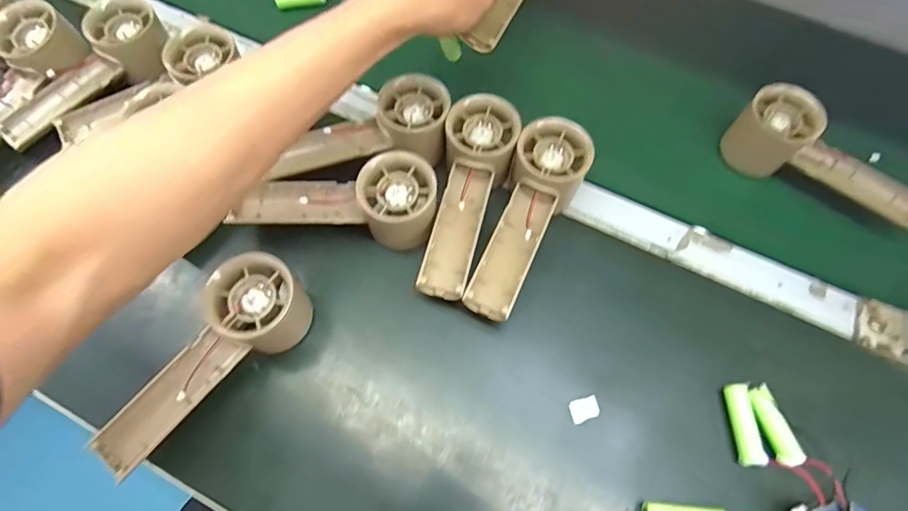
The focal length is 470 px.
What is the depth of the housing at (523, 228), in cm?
35.6
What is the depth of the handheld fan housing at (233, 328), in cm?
31.5
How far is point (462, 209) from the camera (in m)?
0.34
